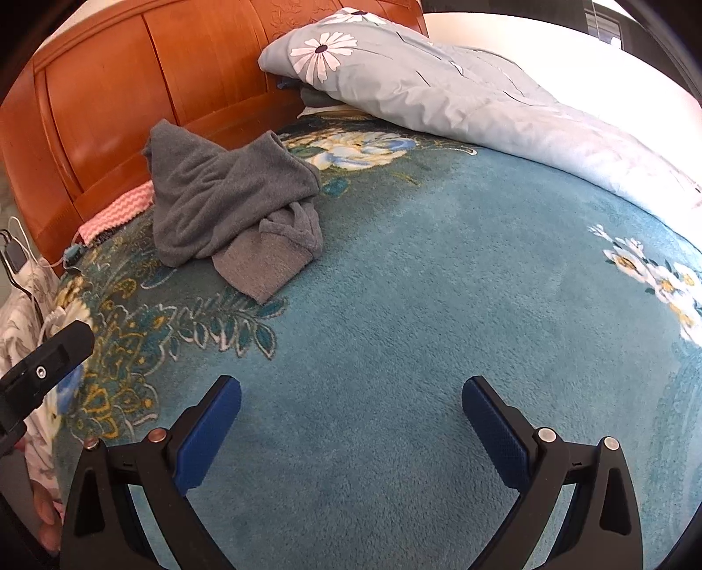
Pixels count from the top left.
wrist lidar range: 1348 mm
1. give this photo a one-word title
bedroom
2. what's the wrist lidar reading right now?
1348 mm
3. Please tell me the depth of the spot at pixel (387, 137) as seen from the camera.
42.3 centimeters
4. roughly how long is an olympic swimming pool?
50 metres
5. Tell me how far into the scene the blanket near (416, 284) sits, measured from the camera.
17.1 centimeters
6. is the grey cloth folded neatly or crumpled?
crumpled up
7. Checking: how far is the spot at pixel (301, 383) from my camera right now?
13.4 centimeters
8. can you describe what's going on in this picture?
a gripper with two dark fingers and blue pads is hovering over a bed covered in a teal floral sheet. a crumpled grey cloth lies near the wooden headboard, and a pale quilt with flowers is pushed to the far side. some cables are visible at the left edge.
